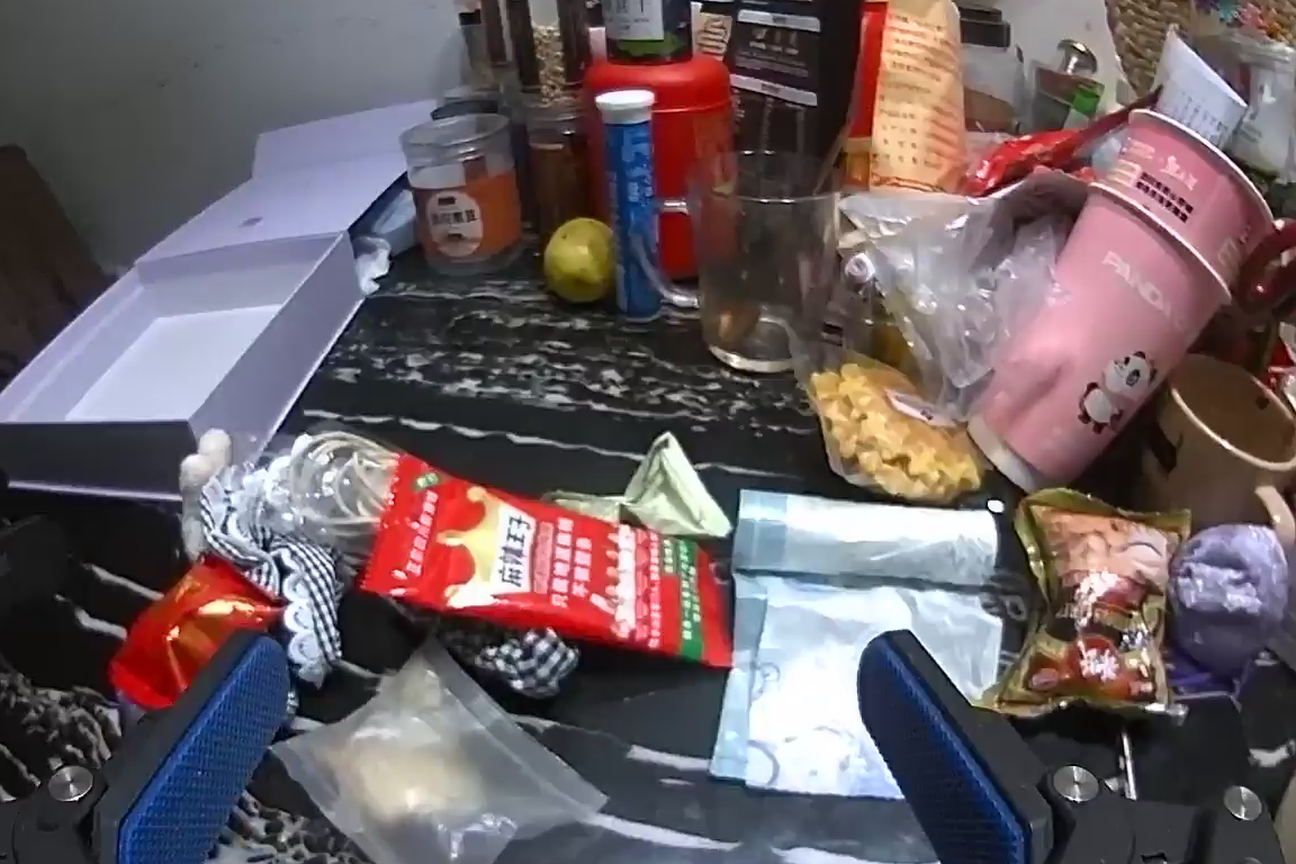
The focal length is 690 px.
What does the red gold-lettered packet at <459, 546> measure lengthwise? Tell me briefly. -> Estimated 5.5 in.
